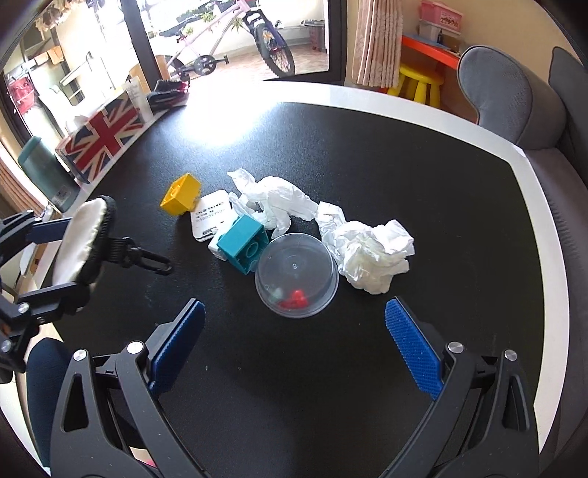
[INFO] camera range gap the spot at column 317, row 177 over the teal block at column 242, row 244: 7.0cm
[INFO] shallower of the spot at column 193, row 64 and the spot at column 434, row 267: the spot at column 434, row 267
[INFO] camera-nearest of the spot at column 368, row 293 and the spot at column 183, row 167: the spot at column 368, row 293
[INFO] the spot at column 276, row 335 or the spot at column 418, row 185 farther away: the spot at column 418, row 185
[INFO] line length the spot at column 434, row 267 to the teal block at column 242, row 244: 15.2cm
